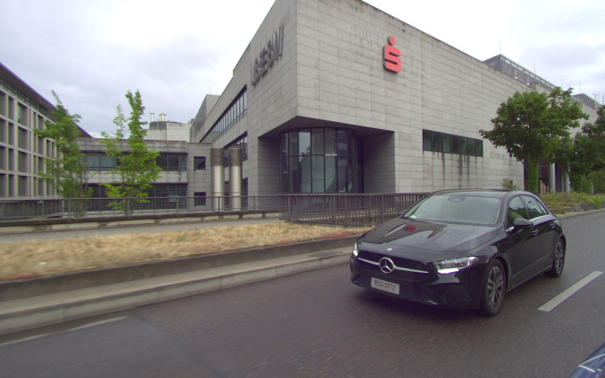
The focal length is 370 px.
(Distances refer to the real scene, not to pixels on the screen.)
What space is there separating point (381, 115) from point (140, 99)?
1431 cm

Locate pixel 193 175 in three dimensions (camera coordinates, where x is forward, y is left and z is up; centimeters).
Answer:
(4769, 1416, 168)

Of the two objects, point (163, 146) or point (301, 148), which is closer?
point (301, 148)

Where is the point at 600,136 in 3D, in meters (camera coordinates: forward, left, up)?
(35.18, -27.58, 4.72)

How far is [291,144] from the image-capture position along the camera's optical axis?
24004 mm

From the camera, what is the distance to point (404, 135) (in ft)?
83.4

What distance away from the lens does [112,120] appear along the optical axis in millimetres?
18970

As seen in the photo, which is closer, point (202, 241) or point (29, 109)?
point (202, 241)

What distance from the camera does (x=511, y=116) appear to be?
89.6 feet

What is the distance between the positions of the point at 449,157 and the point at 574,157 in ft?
49.8

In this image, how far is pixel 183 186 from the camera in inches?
1806

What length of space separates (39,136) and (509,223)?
794 inches

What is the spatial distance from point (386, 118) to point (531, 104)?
33.5ft

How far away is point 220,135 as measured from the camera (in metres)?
42.3

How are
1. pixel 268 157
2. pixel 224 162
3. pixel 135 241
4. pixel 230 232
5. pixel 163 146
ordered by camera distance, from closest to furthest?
pixel 135 241 < pixel 230 232 < pixel 224 162 < pixel 268 157 < pixel 163 146

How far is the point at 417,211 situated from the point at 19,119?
70528 mm

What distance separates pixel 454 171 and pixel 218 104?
27.3m

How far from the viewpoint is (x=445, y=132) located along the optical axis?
2929cm

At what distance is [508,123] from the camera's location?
26450 millimetres

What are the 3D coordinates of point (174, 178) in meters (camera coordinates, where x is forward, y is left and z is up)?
(45.41, 15.86, 1.22)

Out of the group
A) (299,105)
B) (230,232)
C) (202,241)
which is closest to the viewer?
(202,241)

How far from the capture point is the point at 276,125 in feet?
73.7

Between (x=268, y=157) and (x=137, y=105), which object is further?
(x=268, y=157)
